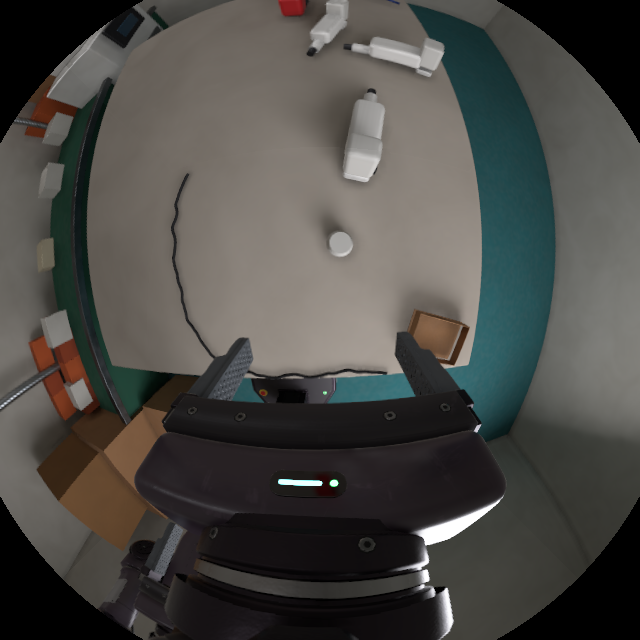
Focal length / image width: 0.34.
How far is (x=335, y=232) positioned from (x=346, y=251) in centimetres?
6.3

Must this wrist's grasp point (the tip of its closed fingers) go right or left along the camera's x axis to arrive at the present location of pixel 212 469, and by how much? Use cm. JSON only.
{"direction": "left", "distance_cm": 3.1}

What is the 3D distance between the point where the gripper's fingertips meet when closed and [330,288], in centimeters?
43.2

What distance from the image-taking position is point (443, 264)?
1.785 feet

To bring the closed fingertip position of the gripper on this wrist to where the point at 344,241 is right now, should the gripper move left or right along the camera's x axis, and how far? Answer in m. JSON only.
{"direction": "right", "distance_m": 0.055}

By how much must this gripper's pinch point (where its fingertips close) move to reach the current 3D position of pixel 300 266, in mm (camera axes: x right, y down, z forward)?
(-53, -161, 404)

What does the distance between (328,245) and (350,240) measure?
61mm

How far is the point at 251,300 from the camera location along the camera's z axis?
1.967 feet

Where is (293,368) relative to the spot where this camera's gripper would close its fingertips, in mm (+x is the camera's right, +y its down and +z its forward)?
(-83, 128, 495)

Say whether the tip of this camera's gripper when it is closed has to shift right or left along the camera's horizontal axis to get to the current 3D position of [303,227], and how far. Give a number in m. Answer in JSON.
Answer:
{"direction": "left", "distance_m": 0.045}

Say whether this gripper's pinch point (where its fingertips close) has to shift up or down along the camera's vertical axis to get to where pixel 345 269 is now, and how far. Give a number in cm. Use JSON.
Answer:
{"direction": "up", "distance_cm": 15.2}

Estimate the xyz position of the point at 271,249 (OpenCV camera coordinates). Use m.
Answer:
(-0.129, -0.188, 0.556)

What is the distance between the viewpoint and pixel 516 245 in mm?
1140

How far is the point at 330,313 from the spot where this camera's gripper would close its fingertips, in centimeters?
44.1

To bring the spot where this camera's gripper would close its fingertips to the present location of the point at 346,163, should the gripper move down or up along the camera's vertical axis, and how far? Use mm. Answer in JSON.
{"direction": "up", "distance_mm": 359}

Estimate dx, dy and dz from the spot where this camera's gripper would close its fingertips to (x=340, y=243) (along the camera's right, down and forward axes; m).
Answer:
(0.046, -0.199, 0.330)

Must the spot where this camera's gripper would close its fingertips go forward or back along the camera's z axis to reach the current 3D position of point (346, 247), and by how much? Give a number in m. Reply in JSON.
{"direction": "forward", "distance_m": 0.333}

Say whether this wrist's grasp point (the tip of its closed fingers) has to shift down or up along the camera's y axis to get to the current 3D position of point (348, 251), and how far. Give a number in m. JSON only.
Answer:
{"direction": "up", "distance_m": 0.191}

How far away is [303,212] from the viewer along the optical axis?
0.524 metres

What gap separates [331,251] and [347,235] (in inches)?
2.46
